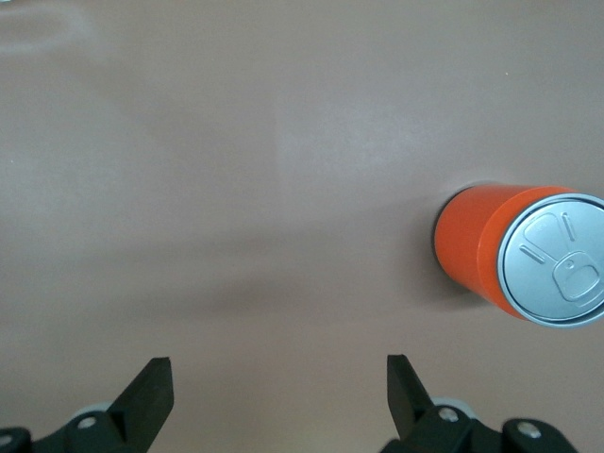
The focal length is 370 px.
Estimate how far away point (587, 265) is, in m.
0.433
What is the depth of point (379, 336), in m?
0.658
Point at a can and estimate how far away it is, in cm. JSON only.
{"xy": [523, 245], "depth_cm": 43.1}
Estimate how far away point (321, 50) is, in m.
0.588
